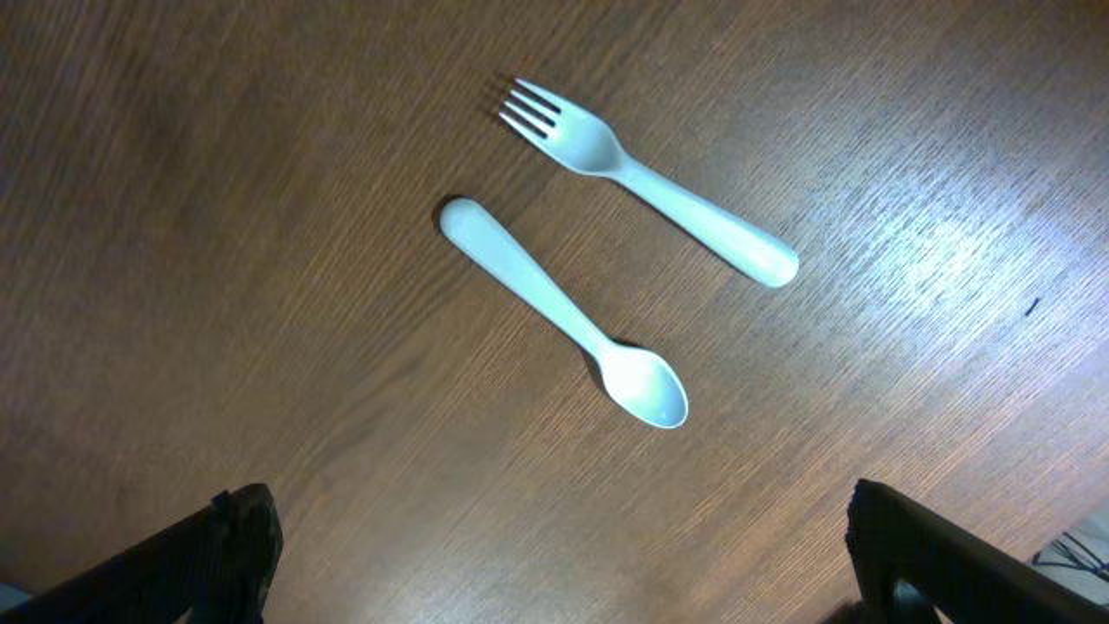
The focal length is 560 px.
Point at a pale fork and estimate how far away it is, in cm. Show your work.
Pixel: (572, 136)
Opposite edges: (509, 98), (796, 270)
Apparent span = √((796 - 509)² + (270 - 98)²) = 335 px
Physical span ≈ 15.8 cm
Distance = focal length · physical span / apparent span = 560 · 15.8 / 335 = 26.4 cm
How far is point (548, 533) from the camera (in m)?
0.334
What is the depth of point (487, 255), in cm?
26.8
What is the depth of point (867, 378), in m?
0.302
